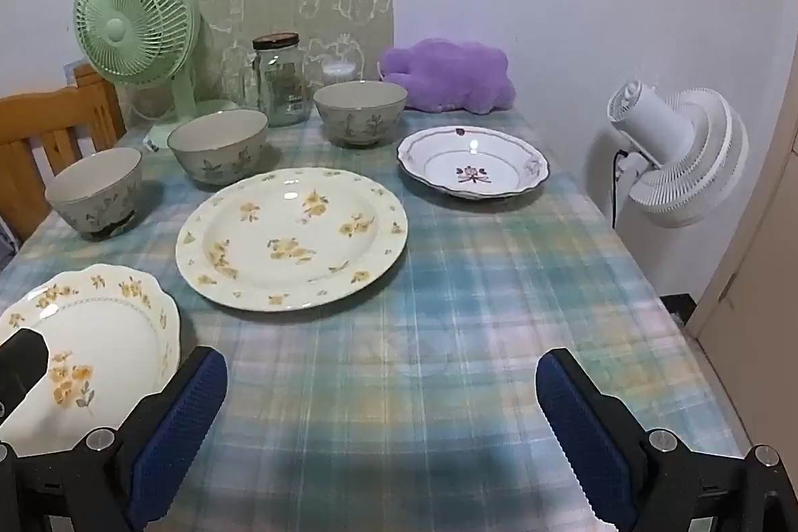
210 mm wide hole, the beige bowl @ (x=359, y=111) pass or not yes
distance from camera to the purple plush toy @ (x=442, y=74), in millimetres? Relative to the camera, the purple plush toy @ (x=442, y=74) sits at a depth of 625 mm.
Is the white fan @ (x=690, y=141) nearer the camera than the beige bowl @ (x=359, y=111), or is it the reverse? Between the white fan @ (x=690, y=141) and the beige bowl @ (x=359, y=111), the one that comes first in depth is the beige bowl.
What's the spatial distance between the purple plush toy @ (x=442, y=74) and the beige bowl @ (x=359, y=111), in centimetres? The distance from the purple plush toy @ (x=442, y=74) to the beige bowl @ (x=359, y=111) is 22 cm.
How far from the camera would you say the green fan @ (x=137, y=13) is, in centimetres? Measured from the camera, the green fan @ (x=137, y=13) is 41 cm away.
